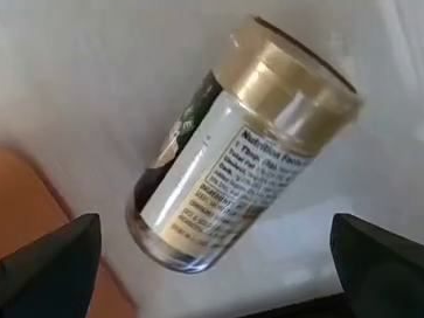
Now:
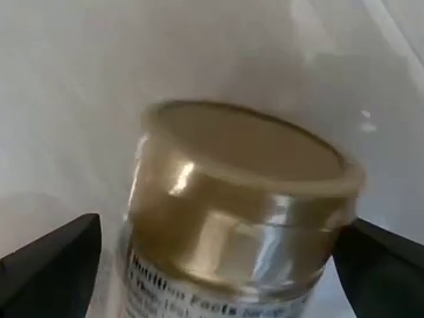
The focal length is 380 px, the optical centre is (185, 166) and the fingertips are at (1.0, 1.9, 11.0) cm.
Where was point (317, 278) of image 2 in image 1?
[316, 153]
